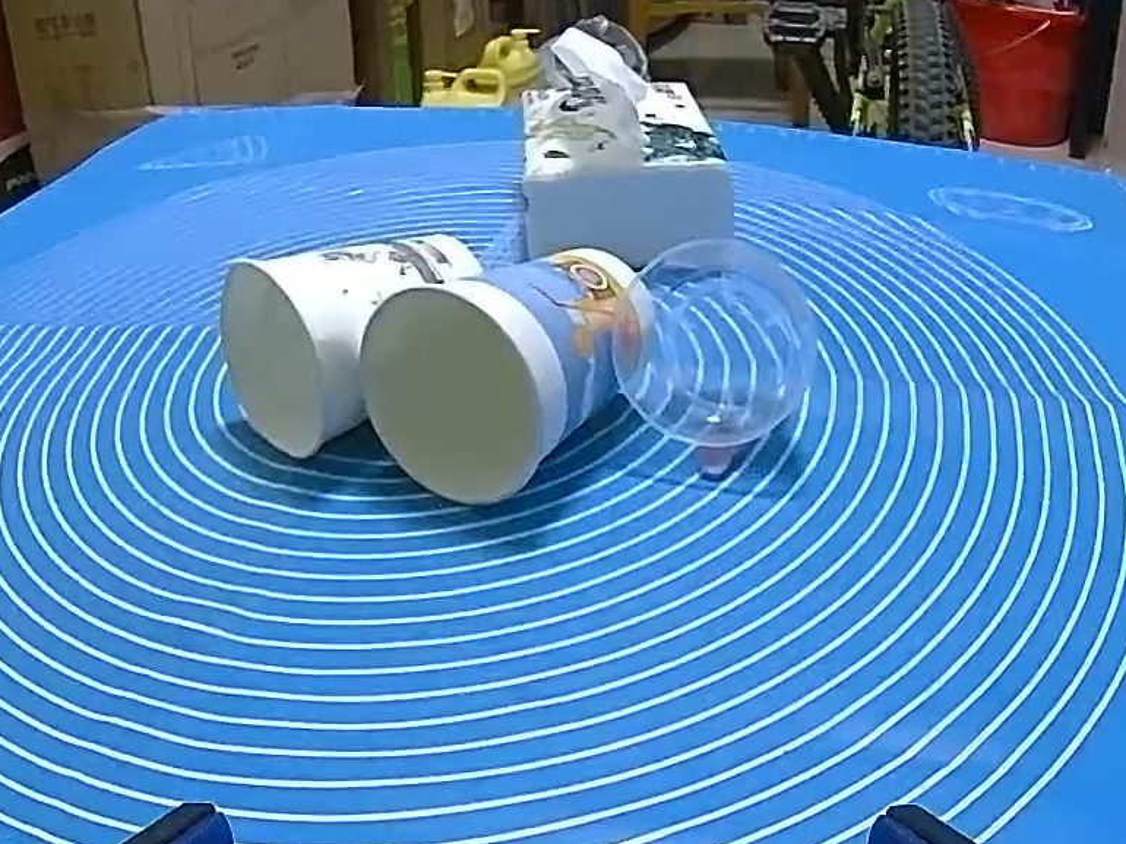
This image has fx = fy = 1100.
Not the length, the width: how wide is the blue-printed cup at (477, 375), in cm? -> 7.8 cm
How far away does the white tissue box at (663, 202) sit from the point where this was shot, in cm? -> 44.7 cm
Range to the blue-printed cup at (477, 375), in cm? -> 31.5 cm
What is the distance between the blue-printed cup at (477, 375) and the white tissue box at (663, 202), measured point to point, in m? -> 0.179 m
